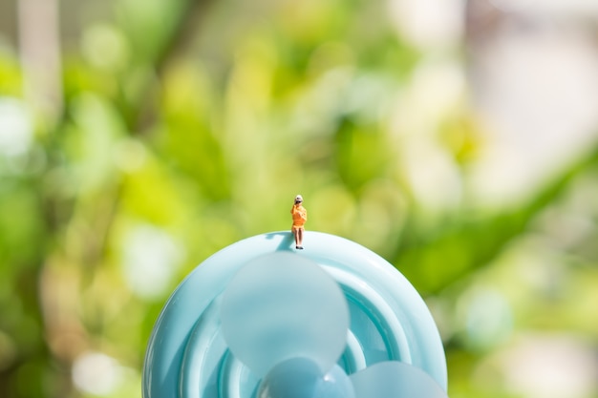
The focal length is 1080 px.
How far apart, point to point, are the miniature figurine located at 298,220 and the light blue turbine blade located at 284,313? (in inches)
1.2 inches.
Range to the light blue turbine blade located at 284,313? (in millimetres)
306 millimetres.
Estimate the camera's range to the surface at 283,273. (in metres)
0.302 metres.
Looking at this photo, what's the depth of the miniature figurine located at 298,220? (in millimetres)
322 millimetres.
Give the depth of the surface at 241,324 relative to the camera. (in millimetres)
305 millimetres.
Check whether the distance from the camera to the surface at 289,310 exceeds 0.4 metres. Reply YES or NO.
NO.
